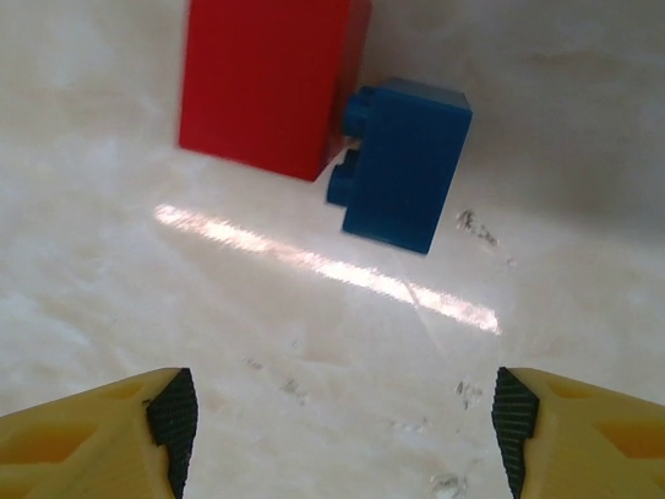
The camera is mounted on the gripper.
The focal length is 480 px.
Would moving the red lego at <272, 63> rightward in the camera view bring it horizontally closer to the smaller blue lego at <403, 162>? yes
Coming at the red lego at <272, 63> from the same side as the smaller blue lego at <403, 162>: is that the right or left in the camera image? right
